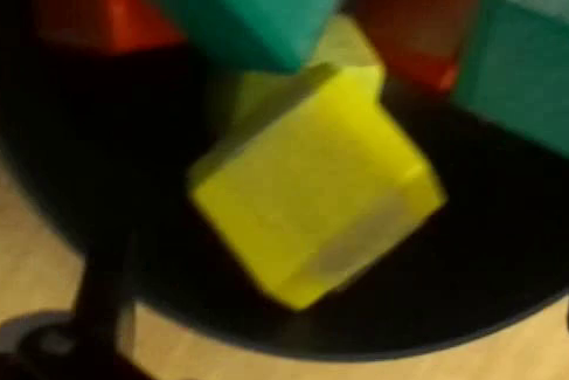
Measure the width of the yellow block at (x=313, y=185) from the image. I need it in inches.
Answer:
1.7 inches
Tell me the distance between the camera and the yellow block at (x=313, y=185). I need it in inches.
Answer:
6.7 inches
